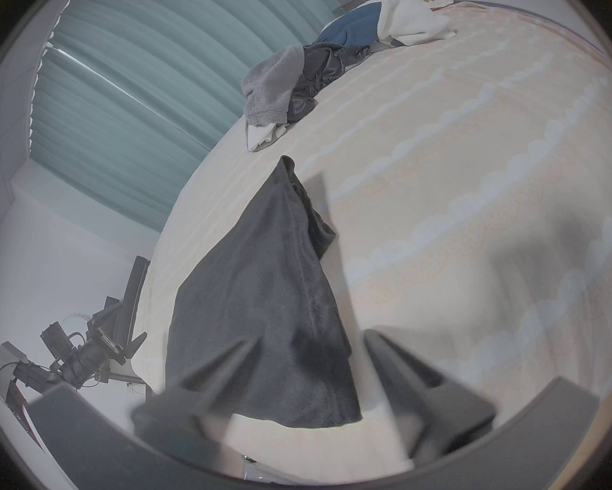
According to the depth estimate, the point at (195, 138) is 132 cm from the camera.
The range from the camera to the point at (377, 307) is 10 cm.
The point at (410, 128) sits 13 cm from the camera.
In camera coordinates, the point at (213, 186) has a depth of 49 cm.
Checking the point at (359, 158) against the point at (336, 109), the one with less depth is the point at (359, 158).
